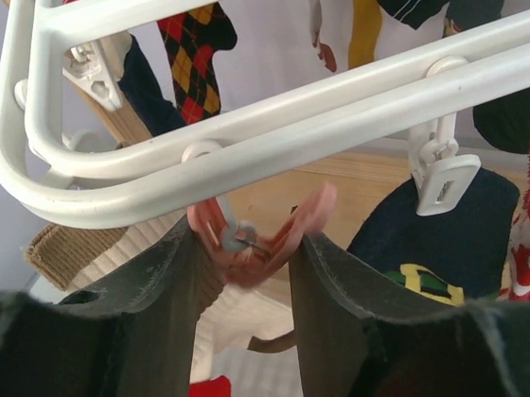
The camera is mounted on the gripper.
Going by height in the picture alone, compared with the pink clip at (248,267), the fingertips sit higher.
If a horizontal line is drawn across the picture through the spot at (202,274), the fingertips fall above it.
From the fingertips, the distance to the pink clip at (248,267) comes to 0.9 in.
